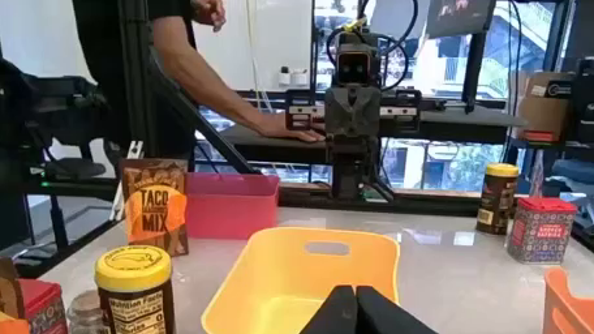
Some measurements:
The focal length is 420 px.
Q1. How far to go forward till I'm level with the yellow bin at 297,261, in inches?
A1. 12.6 in in the pointing direction.

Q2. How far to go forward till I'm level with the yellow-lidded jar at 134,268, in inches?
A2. 6.1 in in the pointing direction.

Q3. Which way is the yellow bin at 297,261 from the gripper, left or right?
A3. Left, no doubt.

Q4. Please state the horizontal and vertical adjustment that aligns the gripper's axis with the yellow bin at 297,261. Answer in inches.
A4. Aligning the claw with the yellow bin at 297,261 in the gripper frame takes 1.3 in left and 5.3 in down.

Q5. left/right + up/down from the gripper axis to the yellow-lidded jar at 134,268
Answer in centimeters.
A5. Move the gripper 13.1 cm left and 6.5 cm down.

